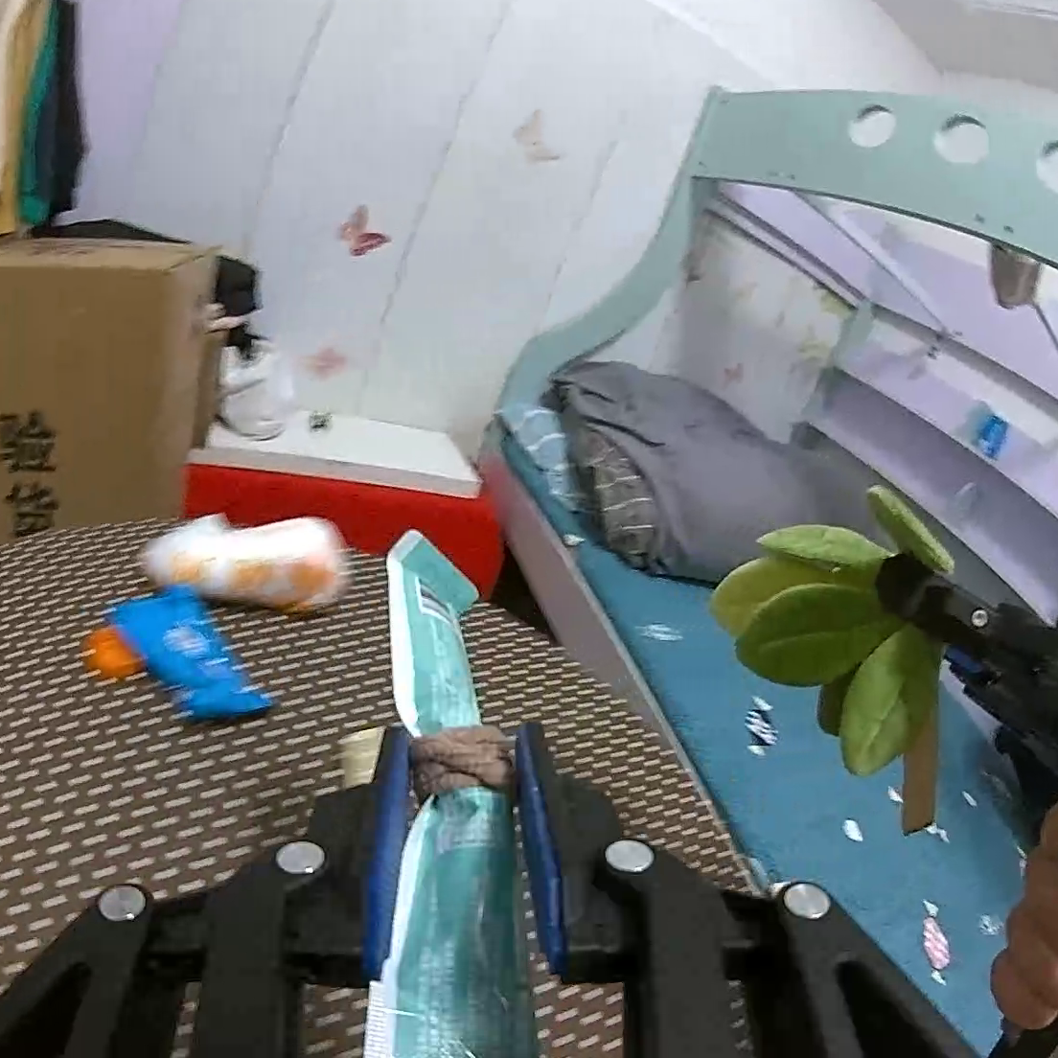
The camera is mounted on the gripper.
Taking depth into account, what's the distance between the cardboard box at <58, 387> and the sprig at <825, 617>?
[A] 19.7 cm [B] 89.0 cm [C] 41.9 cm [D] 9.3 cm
B
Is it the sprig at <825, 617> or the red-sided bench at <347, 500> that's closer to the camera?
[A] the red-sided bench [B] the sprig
B
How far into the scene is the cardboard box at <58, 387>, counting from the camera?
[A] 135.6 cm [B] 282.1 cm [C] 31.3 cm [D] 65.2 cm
D
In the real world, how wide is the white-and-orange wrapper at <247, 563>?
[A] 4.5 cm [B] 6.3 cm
A
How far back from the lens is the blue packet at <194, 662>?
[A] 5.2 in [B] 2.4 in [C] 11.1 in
C
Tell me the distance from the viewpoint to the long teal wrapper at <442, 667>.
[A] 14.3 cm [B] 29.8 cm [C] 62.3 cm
A
